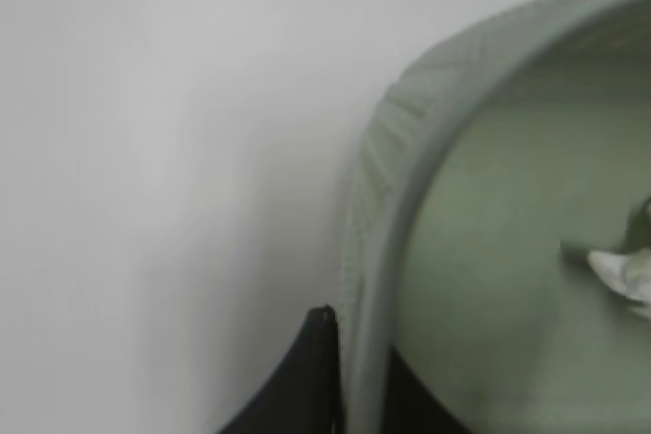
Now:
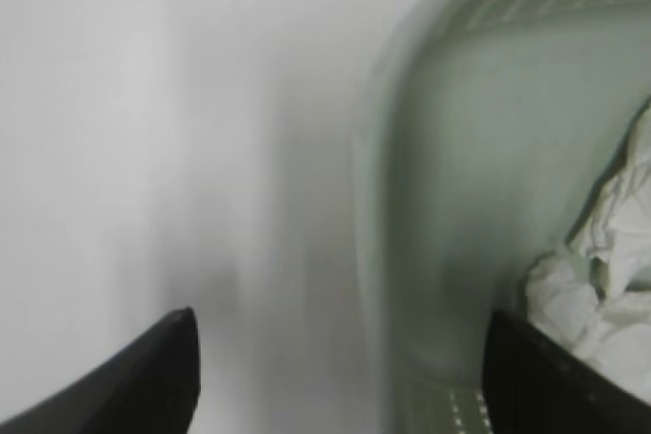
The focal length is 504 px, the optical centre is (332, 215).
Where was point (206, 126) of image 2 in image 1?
out of view
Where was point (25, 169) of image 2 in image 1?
out of view
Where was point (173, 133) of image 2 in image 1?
out of view
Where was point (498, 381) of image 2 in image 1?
on the gripper
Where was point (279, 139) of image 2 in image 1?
out of view
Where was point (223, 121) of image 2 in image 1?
out of view
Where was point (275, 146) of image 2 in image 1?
out of view
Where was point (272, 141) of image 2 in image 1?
out of view
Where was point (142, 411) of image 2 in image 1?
on the gripper
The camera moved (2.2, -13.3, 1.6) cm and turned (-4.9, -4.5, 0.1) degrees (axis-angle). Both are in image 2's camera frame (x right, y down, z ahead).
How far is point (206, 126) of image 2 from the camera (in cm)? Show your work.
Match in image 1: out of view, so can't triangulate
Estimated depth ≈ 18.0 cm
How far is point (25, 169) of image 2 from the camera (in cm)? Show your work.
Match in image 1: out of view, so can't triangulate
Estimated depth ≈ 18.2 cm
